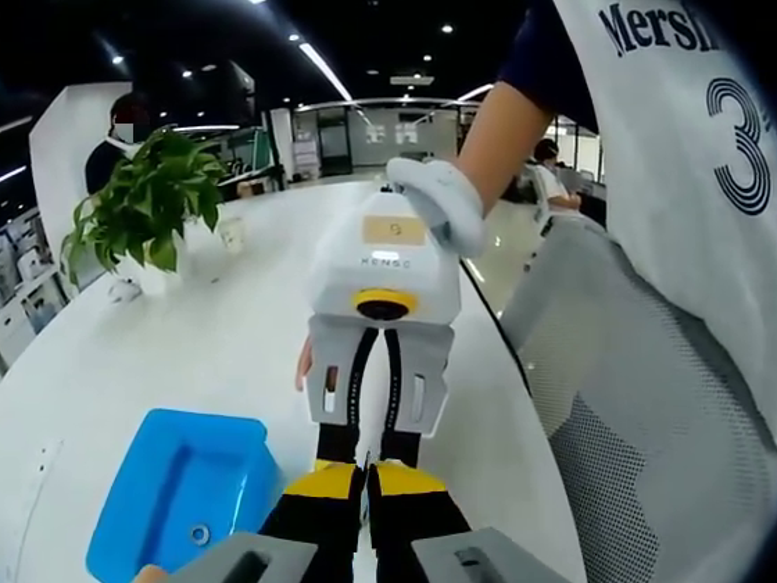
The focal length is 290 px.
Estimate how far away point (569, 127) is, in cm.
336.3
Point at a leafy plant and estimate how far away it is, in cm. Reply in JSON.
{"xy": [160, 188], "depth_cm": 36.7}
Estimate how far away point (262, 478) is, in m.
0.189
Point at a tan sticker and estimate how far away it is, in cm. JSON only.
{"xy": [382, 229], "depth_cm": 11.4}
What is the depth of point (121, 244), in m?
0.359
